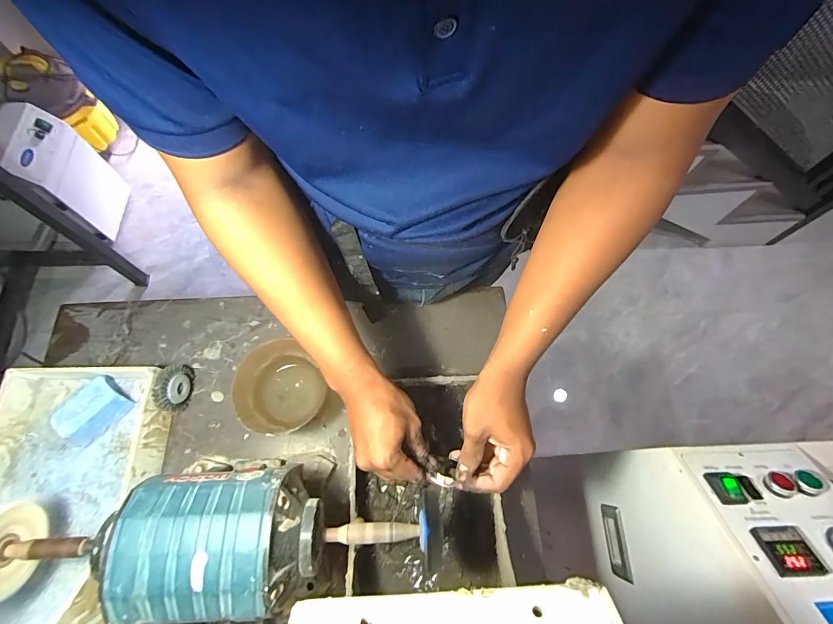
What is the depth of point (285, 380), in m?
0.51
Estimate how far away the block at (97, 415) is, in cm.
54.6
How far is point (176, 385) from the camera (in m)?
0.55
